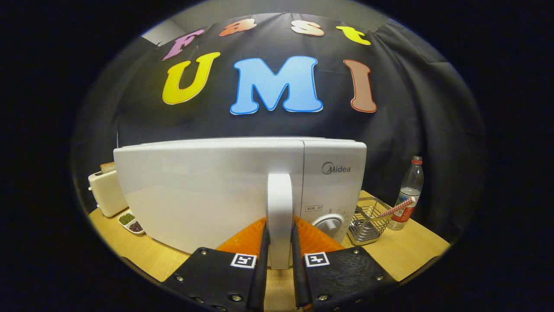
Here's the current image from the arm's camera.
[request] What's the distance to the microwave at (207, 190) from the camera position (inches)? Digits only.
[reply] 5
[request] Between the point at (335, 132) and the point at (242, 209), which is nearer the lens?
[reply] point at (242, 209)
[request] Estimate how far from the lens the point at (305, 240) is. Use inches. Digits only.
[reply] 4
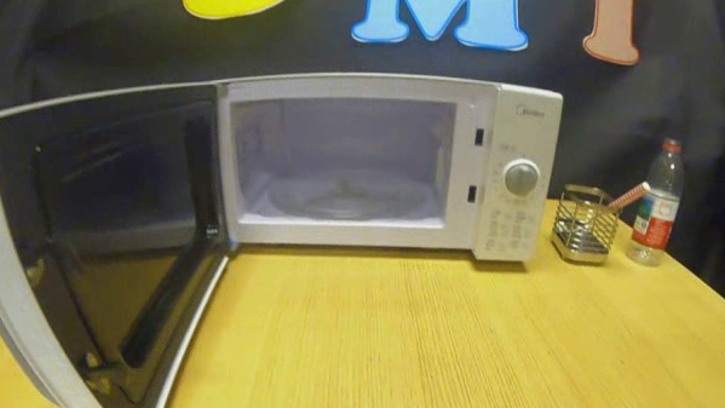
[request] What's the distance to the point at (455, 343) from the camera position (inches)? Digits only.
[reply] 12
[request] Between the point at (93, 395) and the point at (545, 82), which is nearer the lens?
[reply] point at (93, 395)
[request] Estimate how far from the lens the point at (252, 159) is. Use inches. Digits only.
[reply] 18
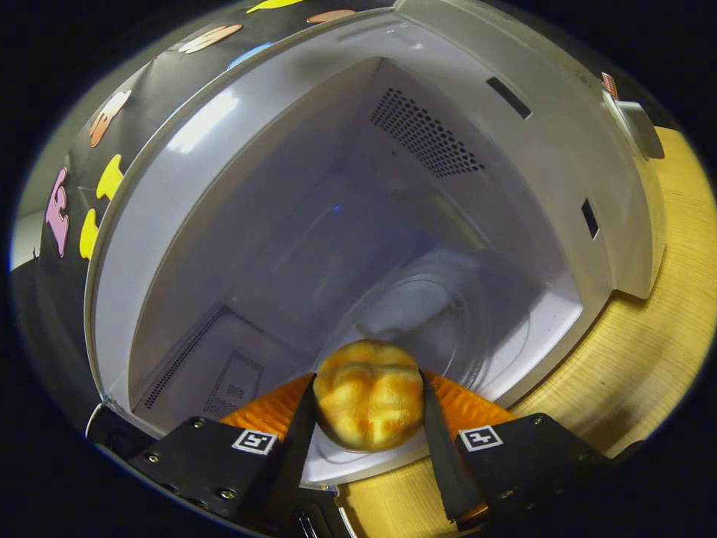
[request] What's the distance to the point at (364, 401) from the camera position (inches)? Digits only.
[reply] 4
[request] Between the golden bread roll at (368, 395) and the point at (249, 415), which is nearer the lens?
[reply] point at (249, 415)
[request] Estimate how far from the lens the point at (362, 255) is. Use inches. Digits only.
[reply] 12
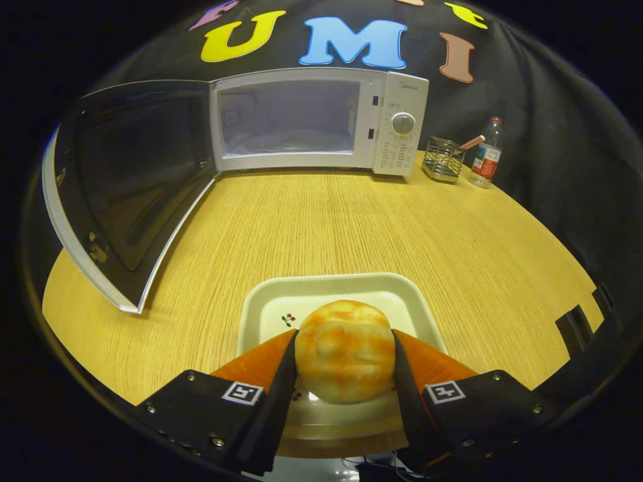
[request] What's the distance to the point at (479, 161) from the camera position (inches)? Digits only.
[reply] 15
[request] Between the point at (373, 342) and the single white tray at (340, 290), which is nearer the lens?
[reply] point at (373, 342)
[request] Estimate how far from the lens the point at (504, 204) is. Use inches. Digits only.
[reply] 14
